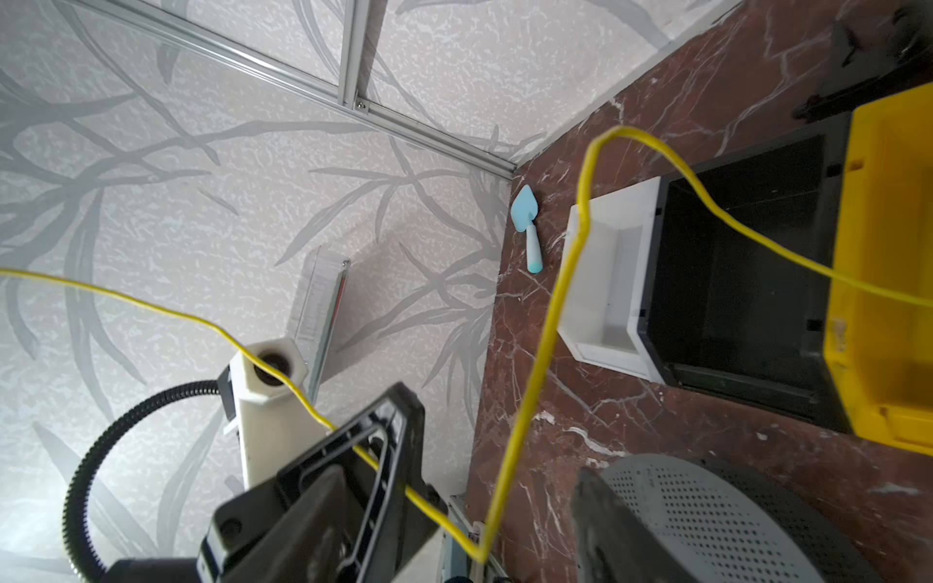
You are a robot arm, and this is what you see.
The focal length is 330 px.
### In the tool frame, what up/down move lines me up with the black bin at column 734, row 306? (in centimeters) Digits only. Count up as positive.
-5.7

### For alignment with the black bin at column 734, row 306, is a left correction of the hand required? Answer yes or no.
no

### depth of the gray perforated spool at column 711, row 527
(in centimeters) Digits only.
22.9

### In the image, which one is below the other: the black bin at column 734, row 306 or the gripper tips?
the gripper tips

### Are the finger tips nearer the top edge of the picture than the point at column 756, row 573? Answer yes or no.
yes

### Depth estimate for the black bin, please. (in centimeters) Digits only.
29.9

